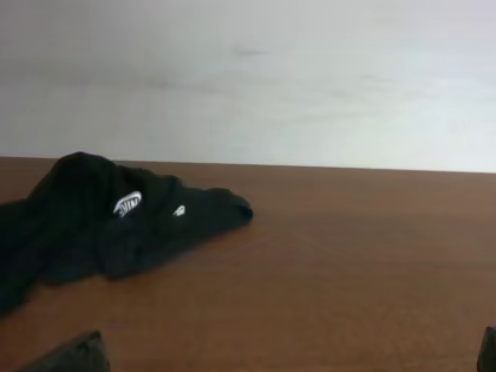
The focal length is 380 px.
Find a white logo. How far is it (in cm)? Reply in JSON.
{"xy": [128, 202], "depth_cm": 42.6}
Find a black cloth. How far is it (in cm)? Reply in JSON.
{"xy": [57, 236], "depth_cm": 37.6}
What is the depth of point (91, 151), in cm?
59.9
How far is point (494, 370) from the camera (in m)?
0.089
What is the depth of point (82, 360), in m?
0.084
